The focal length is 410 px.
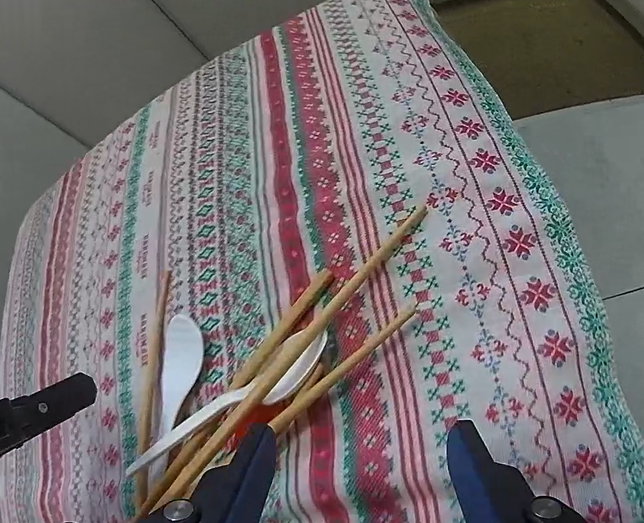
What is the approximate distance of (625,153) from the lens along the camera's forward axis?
1.560ft

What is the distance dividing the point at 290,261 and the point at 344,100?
0.125m

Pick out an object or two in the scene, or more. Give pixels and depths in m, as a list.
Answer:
- striped cloth (427, 179): 0.225 m

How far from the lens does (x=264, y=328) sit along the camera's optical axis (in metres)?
0.239

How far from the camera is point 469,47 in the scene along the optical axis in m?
0.668

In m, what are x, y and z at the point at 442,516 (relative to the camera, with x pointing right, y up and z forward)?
(0.054, -0.115, 0.154)

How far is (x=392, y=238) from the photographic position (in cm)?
21.9

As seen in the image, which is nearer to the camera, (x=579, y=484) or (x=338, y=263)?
(x=579, y=484)

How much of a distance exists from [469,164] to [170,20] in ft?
2.436

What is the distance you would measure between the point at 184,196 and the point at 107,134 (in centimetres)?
78.0

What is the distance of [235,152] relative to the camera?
30.8 cm

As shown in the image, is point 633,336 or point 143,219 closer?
point 143,219

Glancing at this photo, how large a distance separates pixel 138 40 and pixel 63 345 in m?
0.660

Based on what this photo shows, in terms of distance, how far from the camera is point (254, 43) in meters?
0.356

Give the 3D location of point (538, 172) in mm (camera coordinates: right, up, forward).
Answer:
(120, 54, 205)

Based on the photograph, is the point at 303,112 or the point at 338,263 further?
the point at 303,112

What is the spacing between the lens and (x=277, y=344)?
0.739 feet

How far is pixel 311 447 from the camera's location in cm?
19.5
